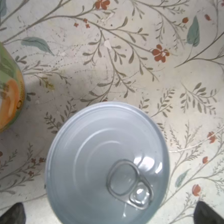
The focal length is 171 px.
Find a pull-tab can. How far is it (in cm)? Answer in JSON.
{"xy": [107, 162], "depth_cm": 10.0}
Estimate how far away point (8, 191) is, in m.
0.140
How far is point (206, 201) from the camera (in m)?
0.188
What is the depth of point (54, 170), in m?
0.091
